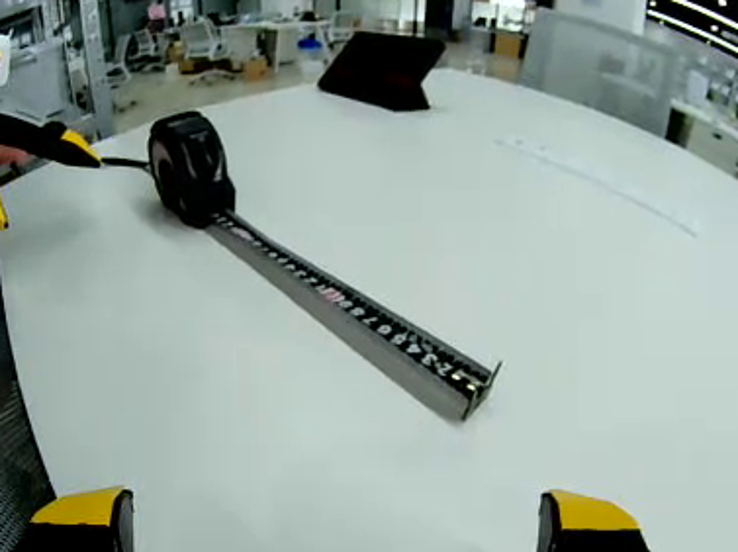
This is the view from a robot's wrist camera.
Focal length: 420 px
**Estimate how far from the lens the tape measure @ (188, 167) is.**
28.5cm.

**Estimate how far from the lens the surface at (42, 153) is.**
25.6cm.

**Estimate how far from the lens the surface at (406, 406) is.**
18.8cm.

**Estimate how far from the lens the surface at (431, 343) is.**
20.4cm.

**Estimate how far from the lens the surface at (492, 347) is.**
22.2cm.

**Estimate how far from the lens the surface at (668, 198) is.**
43.2cm.

